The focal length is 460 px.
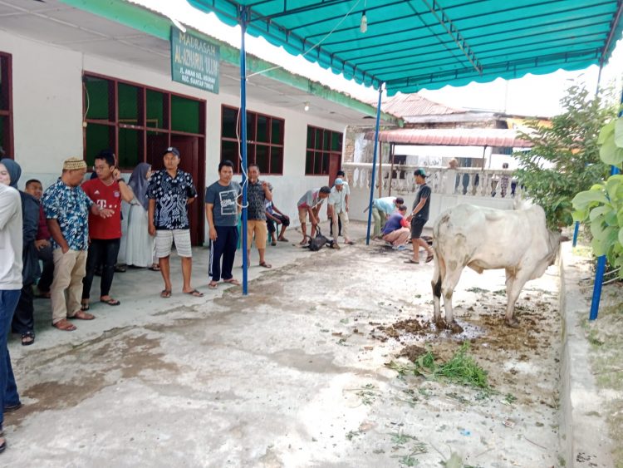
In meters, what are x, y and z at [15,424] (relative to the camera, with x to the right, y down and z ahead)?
(-1.84, 1.18, 2.84)

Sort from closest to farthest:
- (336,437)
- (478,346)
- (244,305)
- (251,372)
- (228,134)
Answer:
(336,437) < (251,372) < (478,346) < (244,305) < (228,134)

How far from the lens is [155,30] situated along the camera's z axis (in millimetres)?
4848

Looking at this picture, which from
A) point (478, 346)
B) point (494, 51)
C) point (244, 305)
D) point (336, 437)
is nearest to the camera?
point (336, 437)

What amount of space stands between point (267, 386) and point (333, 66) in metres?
5.77

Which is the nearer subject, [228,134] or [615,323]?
[615,323]

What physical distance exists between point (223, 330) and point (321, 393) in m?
1.54

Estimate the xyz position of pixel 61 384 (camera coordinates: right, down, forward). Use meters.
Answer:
(-1.83, 1.10, 3.36)

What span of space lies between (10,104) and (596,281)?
6.34 meters

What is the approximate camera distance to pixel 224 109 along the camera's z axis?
28.8 feet

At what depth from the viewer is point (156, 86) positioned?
721 centimetres

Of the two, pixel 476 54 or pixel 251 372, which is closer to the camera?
pixel 251 372

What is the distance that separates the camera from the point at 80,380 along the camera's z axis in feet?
11.3

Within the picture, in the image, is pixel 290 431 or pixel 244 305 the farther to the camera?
pixel 244 305

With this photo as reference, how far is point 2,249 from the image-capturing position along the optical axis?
266 cm

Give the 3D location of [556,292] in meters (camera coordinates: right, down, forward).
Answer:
(3.45, 0.82, 6.44)

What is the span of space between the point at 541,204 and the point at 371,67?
4.36m

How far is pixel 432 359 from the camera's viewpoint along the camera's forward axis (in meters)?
3.91

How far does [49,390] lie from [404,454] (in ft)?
8.18

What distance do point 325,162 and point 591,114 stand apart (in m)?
9.11

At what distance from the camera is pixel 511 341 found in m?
4.52

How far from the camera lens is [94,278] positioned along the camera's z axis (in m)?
6.20

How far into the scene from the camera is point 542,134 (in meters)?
5.39
